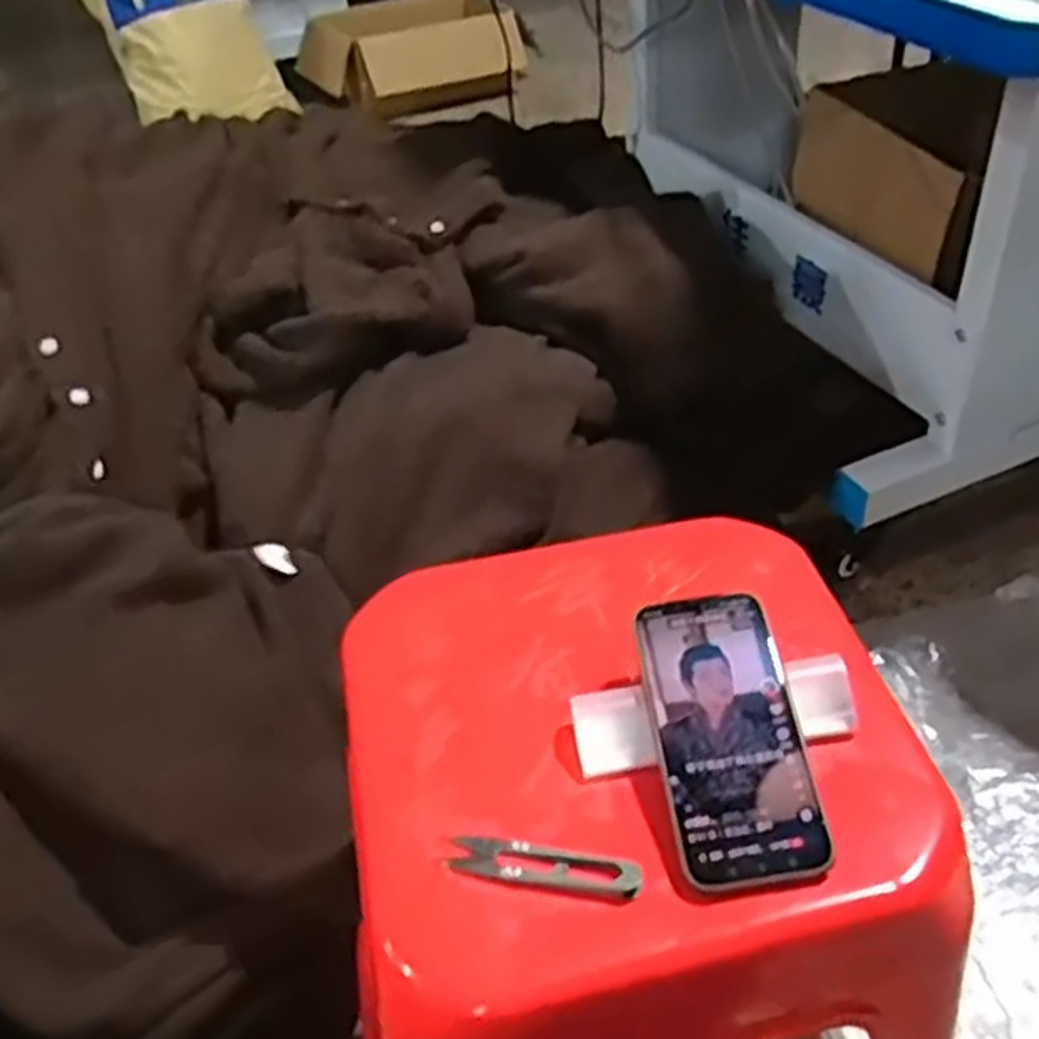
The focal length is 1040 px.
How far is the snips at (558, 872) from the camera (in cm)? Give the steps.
Edge pixels: (454, 851), (643, 882)
True size parallel to the image plane ≈ 9.3 cm
Apparent size = √((643 − 454)² + (882 − 851)²) = 192 px
Distance = focal length × true size ÷ apparent size = 1040 × 9.3 ÷ 192 = 50.4 cm
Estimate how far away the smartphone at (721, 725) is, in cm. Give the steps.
Edge pixels: (692, 598), (765, 886)
True size parallel to the image plane ≈ 15.4 cm
Apparent size = √((765 − 692)² + (886 − 598)²) = 297 px
Distance = focal length × true size ÷ apparent size = 1040 × 15.4 ÷ 297 = 53.9 cm
